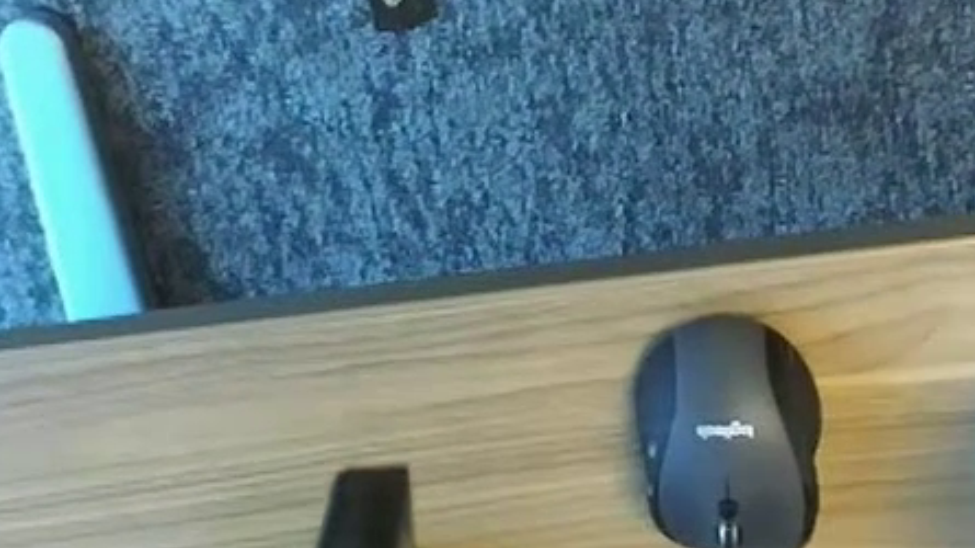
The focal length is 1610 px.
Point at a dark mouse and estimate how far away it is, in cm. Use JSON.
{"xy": [730, 406], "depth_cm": 57.6}
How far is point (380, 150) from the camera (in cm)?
140.6
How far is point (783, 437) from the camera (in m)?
0.574
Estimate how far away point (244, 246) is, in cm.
146.5
